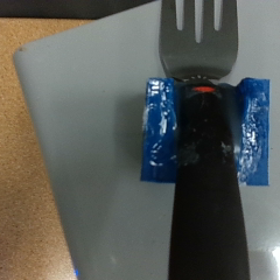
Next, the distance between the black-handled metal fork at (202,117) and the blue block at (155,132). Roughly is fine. The distance is about 0.02 m.
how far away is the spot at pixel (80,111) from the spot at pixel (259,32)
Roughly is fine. About 0.11 m apart.
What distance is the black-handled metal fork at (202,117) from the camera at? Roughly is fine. 0.14 m or so.
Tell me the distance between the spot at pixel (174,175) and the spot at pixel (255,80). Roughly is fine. Somewhere around 0.05 m.
